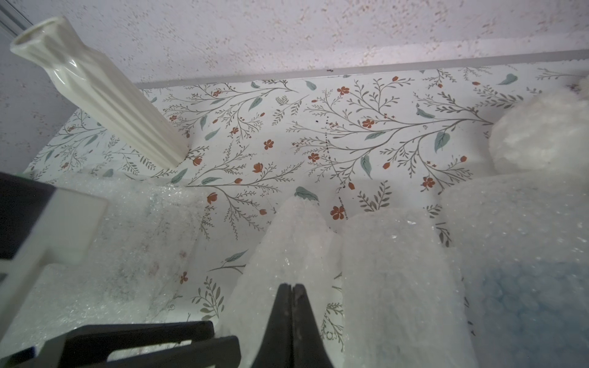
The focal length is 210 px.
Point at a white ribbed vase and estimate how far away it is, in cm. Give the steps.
Location: (102, 95)
Endpoints: (87, 113), (122, 72)
Apparent span = sqrt((122 - 87)^2 + (113 - 72)^2) = 54 px
True span: about 5.7 cm
Depth = focal length * true span / apparent span = 210 * 5.7 / 54 = 22.2 cm
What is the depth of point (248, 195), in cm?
27.9
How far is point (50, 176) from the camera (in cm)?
38.5
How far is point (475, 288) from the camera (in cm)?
15.9
